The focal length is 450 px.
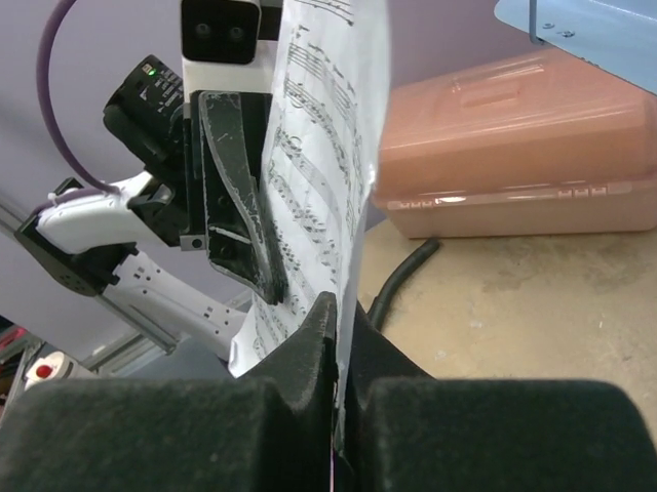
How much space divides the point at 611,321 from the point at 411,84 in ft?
1.598

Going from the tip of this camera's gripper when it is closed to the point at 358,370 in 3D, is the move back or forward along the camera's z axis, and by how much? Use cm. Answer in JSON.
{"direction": "back", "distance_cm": 6.8}

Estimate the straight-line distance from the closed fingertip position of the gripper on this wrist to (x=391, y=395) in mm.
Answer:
116

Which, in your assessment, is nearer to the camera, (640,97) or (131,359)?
(640,97)

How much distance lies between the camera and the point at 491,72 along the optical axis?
2.218ft

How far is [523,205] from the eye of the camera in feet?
2.071

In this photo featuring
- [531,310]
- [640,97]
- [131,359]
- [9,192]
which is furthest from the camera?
[131,359]

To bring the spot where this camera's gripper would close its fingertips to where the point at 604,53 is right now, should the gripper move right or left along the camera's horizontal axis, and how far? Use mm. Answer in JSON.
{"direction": "right", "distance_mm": 103}

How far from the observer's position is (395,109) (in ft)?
2.438

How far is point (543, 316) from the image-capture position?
600 millimetres

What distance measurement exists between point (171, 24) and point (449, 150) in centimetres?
44.4

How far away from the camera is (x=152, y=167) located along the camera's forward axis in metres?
0.348

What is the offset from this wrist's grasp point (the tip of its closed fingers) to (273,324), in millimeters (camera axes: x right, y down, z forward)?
(-31, 22, 78)

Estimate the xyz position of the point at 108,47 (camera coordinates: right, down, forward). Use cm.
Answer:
(-32.2, -29.1, 66.2)

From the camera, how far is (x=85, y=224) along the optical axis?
1.561 ft

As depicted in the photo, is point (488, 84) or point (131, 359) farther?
point (131, 359)

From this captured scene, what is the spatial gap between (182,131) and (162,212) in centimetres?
8.8

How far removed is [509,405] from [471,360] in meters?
0.625

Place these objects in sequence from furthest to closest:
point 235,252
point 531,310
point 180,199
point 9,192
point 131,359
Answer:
point 131,359, point 9,192, point 531,310, point 180,199, point 235,252

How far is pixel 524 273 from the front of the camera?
0.662m

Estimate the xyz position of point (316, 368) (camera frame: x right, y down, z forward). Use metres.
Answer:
(-0.002, 0.023, 0.083)

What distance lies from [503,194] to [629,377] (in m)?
0.280

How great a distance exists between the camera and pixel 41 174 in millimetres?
742

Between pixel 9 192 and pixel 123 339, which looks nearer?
pixel 9 192

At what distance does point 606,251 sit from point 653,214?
75mm

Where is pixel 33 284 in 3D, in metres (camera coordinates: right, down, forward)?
(-0.621, 0.081, 0.948)

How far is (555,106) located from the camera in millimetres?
551
